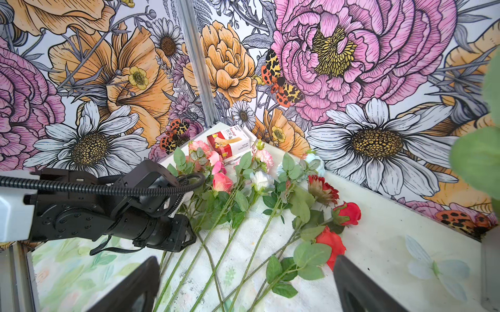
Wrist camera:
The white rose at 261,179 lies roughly 38.5 centimetres from the fingertips.
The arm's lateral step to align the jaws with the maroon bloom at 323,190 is 19.0 centimetres right.
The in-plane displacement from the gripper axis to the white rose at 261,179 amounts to 3.9 centimetres right and 16.2 centimetres down.
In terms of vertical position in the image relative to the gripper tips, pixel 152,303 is further down.
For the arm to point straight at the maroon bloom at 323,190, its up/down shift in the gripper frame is 16.3 centimetres down.
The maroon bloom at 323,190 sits 43.3 centimetres from the camera.
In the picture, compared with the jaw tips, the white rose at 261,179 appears higher.
